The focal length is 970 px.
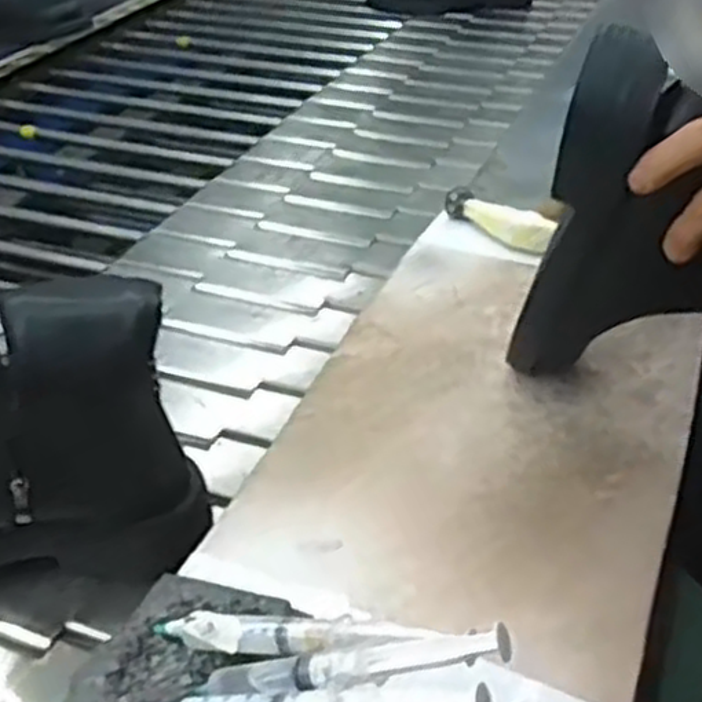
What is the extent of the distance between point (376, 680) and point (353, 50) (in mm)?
1228

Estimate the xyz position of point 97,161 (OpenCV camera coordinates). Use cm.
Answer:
(-31.8, -23.8, 122.9)

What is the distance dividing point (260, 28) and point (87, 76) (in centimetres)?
30.4

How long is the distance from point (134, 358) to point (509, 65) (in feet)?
3.21

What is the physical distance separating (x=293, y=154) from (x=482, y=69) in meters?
0.37

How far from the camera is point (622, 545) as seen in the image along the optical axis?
561 mm

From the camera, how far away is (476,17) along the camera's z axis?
1.64 metres

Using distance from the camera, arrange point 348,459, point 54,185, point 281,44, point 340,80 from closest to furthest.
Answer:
point 348,459 < point 54,185 < point 340,80 < point 281,44

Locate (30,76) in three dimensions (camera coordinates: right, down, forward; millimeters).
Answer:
(-457, -393, 1403)

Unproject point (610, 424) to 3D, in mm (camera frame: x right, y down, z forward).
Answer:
(173, 49, 645)

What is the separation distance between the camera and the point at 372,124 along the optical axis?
124.2cm

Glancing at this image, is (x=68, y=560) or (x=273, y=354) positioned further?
(x=273, y=354)

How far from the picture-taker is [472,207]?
87.4 cm

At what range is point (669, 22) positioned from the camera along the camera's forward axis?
152.0 centimetres

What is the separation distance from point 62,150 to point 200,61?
1.105 ft

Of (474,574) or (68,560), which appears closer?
(474,574)

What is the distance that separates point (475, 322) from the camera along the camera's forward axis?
750 millimetres

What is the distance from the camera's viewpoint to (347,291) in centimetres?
89.6

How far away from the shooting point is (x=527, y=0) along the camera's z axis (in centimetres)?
164.7

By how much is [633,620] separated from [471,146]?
718 mm

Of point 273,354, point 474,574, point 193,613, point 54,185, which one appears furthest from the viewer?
point 54,185

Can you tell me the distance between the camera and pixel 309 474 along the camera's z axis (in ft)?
2.01

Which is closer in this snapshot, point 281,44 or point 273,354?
point 273,354
